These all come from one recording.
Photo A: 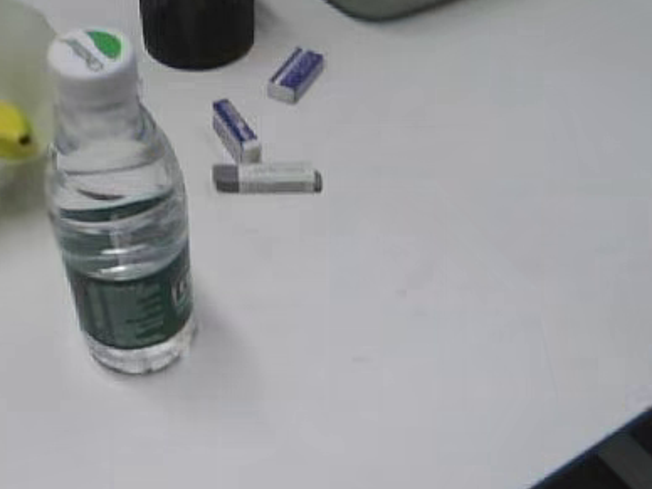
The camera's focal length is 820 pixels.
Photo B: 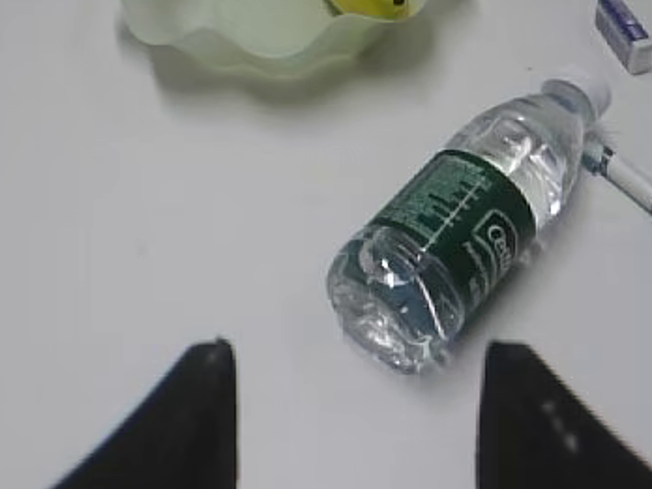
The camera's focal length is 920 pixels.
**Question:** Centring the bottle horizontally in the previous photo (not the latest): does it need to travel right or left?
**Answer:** right

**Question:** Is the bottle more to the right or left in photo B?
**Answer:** right

